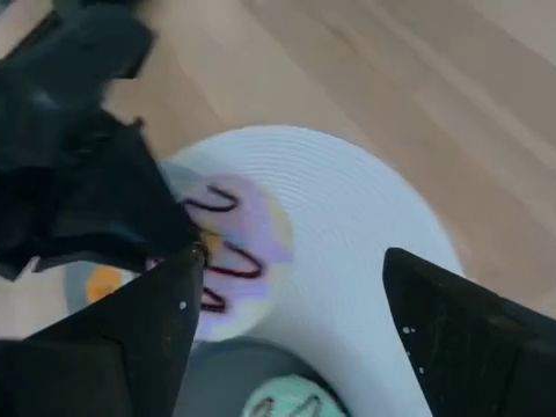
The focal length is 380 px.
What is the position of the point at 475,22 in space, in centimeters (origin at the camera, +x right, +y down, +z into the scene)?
(17.0, -16.0, 32.7)

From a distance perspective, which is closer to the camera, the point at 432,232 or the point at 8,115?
the point at 8,115

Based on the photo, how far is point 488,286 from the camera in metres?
0.282

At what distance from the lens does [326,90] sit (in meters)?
0.359

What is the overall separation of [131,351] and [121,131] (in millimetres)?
126

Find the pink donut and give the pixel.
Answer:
(234, 261)

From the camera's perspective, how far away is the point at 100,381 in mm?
53

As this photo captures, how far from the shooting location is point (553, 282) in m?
0.270

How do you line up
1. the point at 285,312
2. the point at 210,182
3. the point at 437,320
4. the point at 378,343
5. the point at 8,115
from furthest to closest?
the point at 210,182
the point at 285,312
the point at 378,343
the point at 8,115
the point at 437,320

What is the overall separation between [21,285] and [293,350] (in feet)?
1.092

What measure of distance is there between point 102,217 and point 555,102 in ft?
1.082

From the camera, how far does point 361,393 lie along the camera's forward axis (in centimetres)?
29.1

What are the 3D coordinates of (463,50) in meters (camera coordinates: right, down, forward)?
(0.159, -0.135, 0.325)

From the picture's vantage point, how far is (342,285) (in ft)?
1.029

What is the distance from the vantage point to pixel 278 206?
0.347 m

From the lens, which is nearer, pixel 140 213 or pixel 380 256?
pixel 140 213

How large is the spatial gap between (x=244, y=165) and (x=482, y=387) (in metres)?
0.316

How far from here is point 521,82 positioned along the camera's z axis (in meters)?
0.305
